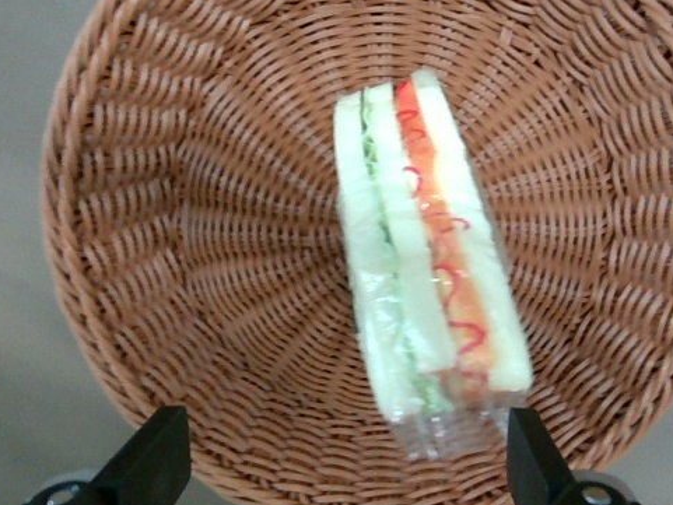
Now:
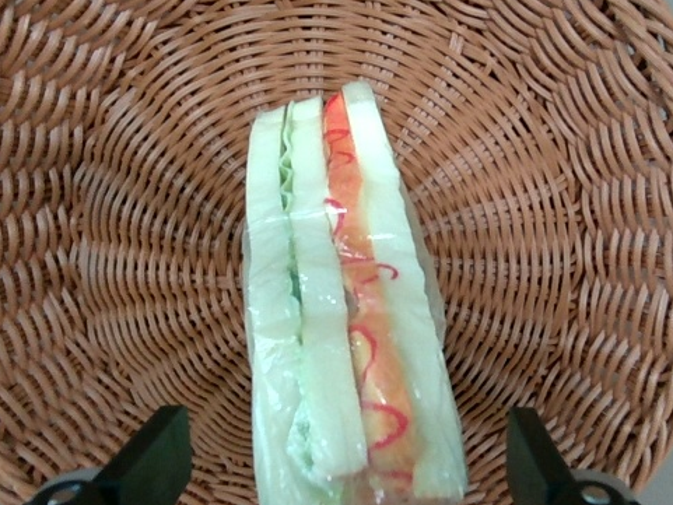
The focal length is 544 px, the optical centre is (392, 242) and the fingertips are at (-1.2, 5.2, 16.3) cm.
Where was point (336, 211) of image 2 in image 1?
[415, 176]
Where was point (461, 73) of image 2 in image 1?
[509, 61]
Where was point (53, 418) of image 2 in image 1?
[165, 355]
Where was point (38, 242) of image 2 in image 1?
[150, 208]
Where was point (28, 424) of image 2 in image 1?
[147, 358]
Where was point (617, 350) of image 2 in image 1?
[642, 299]
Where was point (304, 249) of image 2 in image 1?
[391, 207]
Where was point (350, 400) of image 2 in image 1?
[440, 317]
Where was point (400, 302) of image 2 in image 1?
[474, 246]
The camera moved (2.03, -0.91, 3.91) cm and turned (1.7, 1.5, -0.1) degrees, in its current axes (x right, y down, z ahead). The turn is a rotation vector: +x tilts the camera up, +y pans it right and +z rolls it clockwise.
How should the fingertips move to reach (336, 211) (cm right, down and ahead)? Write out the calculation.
Match in image 1: (415, 176)
Lens distortion: small
Without the rotation = (415, 176) rotated by (-1.7, -1.5, 0.1) degrees = (401, 192)
Shift in x = 401 - 336 = 65 px
Pixels from centre = 401 - 392 = 9 px
Depth = (focal length × move right - pixels from centre × move ahead) / shift = (544 × 2.03 - 9 × 3.91) / 65 = (1104.32 - 35.19) / 65 = 1069.13 / 65 = 16.4 cm
Right of the camera = (x - centre x) × depth / focal length = (336 - 392) × 16.4 / 544 = -1.7 cm
Down from the camera = (y - centre y) × depth / focal length = (211 - 242) × 16.4 / 544 = -0.9 cm
From the fingertips = (right, down, depth) - fingertips = (-1.7, -0.9, 16.4) - (-1.2, 5.2, 16.3) = (-0.5, -6.1, 0.1) cm
Would the fingertips close on that exact spot? no
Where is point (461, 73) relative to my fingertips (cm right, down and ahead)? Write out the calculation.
Match in image 1: (509, 61)
Lens distortion: small
Without the rotation = (509, 61) rotated by (-1.7, -1.5, 0.1) degrees = (493, 80)
Shift in x = 493 - 461 = 32 px
Pixels from centre = 493 - 392 = 101 px
Depth = (focal length × move right - pixels from centre × move ahead) / shift = (544 × 2.03 - 101 × 3.91) / 32 = (1104.32 - 394.91) / 32 = 709.41 / 32 = 22.2 cm
Right of the camera = (x - centre x) × depth / focal length = (461 - 392) × 22.2 / 544 = 2.8 cm
Down from the camera = (y - centre y) × depth / focal length = (73 - 242) × 22.2 / 544 = -6.9 cm
From the fingertips = (right, down, depth) - fingertips = (2.8, -6.9, 22.2) - (-1.2, 5.2, 16.3) = (4.0, -12.1, 5.9) cm
Would the fingertips close on that exact spot? no
